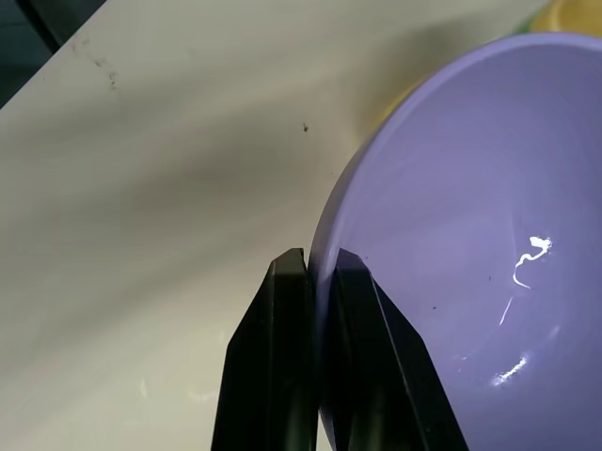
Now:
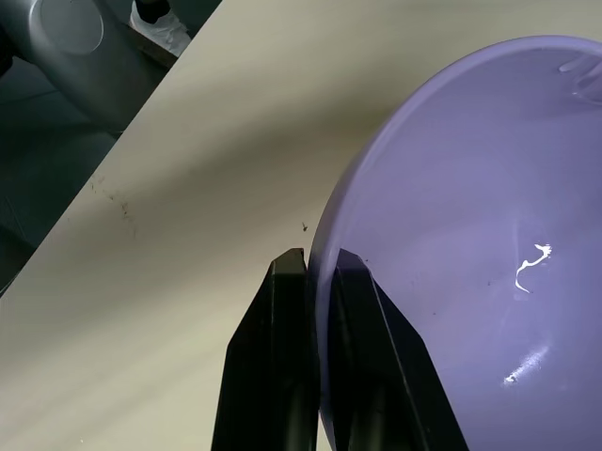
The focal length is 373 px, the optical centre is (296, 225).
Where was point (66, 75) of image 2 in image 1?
out of view
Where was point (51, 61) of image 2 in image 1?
out of view
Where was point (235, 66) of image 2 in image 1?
out of view
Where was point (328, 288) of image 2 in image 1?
on the gripper
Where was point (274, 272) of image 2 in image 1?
on the gripper
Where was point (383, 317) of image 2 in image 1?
on the gripper
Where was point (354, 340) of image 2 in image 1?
on the gripper
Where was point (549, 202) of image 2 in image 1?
out of view
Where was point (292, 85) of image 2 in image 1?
out of view
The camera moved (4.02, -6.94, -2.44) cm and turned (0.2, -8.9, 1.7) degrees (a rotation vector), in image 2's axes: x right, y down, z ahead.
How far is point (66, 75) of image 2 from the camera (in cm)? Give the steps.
Same point in image 1: out of view, so can't triangulate
Estimated depth ≈ 33.1 cm
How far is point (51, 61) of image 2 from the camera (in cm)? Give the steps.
Same point in image 1: out of view, so can't triangulate
Estimated depth ≈ 31.9 cm
